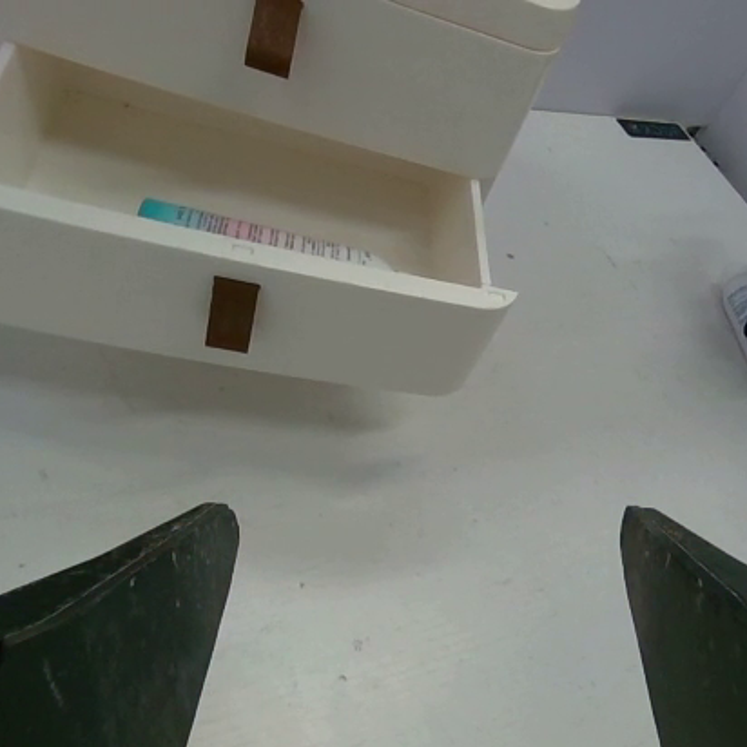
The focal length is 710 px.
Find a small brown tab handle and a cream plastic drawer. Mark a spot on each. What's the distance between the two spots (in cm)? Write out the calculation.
Small brown tab handle: pixel (285, 35), depth ≈ 31.3 cm
Cream plastic drawer: pixel (35, 236), depth ≈ 29.3 cm
Offset across the image ≈ 13.8 cm
Depth offset = 31.3 − 29.3 = 2.0 cm
Straight-line distance = √(offset across the image² + depth offset²) = √(13.8² + 2.0²) = 13.9 cm
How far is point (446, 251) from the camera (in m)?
0.416
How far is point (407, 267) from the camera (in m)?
0.435
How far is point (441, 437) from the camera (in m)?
0.486
